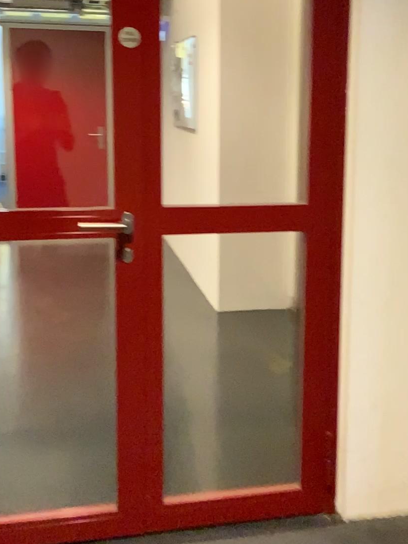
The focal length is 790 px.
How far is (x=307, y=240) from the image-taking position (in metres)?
2.65

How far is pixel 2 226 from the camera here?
2401mm

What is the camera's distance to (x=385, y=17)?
2.44 meters

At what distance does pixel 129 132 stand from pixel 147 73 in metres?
0.19

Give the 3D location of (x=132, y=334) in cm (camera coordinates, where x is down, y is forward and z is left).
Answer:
(20, 255, 22)

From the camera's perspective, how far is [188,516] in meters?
2.70

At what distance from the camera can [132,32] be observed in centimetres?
234

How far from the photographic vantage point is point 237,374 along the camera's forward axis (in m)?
3.89

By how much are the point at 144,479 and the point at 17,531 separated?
42 cm

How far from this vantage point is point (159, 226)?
2.50 metres

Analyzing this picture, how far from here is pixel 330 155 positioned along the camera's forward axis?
2.56 metres

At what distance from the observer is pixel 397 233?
2591 millimetres

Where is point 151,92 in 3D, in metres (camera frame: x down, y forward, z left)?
(-0.54, 2.39, 0.16)

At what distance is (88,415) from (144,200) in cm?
149

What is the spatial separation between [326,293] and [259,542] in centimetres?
84

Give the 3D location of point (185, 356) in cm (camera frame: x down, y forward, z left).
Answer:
(42, 401, 9)
